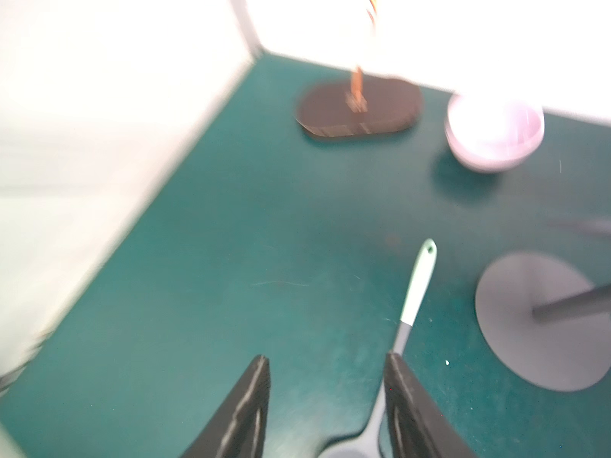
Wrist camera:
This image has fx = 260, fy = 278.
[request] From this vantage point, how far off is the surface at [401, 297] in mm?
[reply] 323 mm
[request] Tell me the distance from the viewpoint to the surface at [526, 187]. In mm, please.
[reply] 347 mm
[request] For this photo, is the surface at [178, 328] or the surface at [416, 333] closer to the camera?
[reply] The surface at [416, 333]
